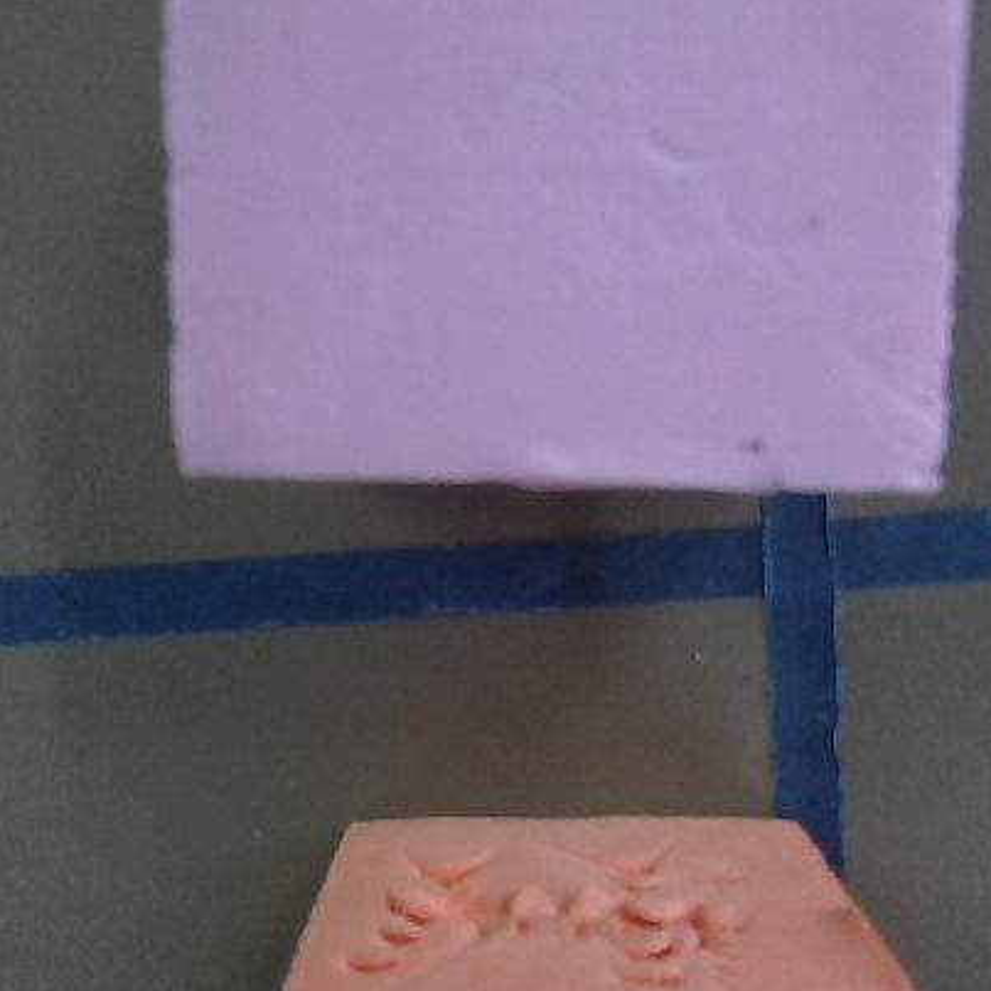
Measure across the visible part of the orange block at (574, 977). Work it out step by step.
Actual span ≈ 6.1 cm
Edges: (288, 977), (906, 977)
Span in pixels = 906 - 288 = 618 px
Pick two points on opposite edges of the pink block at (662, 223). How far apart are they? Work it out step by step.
Actual span ≈ 6.1 cm
Edges: (173, 223), (952, 223)
Span in pixels = 952 - 173 = 779 px
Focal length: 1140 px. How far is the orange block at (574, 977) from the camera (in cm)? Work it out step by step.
Distance = focal length * actual span / span in pixels = 1140 * 6.1 / 618 = 11.3 cm
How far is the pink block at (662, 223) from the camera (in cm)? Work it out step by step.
Distance = focal length * actual span / span in pixels = 1140 * 6.1 / 779 = 8.9 cm
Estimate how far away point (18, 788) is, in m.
0.156
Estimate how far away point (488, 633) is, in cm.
15.4
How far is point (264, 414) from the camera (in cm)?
9.1
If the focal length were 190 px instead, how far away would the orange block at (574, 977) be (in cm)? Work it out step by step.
Distance = focal length * actual span / span in pixels = 190 * 6.1 / 618 = 1.9 cm
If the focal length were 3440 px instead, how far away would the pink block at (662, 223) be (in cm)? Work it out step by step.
Distance = focal length * actual span / span in pixels = 3440 * 6.1 / 779 = 26.9 cm
